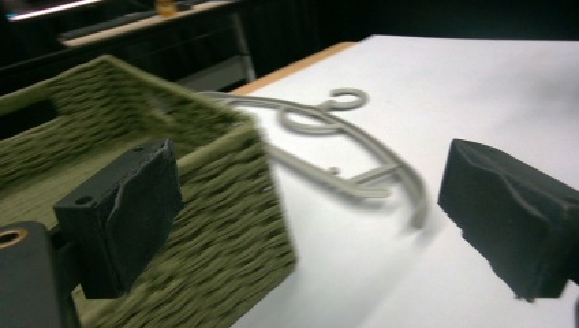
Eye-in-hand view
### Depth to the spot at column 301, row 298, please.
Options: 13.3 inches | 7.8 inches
7.8 inches

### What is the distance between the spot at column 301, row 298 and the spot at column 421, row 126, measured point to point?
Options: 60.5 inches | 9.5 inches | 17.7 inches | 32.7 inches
9.5 inches

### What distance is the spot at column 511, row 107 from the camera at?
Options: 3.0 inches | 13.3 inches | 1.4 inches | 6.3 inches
13.3 inches

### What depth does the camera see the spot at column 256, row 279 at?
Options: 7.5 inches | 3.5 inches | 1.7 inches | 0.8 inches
7.5 inches

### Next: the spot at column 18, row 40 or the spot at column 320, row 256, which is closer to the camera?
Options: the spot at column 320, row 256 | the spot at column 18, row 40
the spot at column 320, row 256

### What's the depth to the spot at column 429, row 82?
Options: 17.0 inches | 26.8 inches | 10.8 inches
17.0 inches

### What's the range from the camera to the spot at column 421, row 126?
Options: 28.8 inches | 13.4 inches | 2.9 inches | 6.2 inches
13.4 inches

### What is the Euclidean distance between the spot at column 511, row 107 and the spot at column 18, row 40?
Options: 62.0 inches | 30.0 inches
62.0 inches

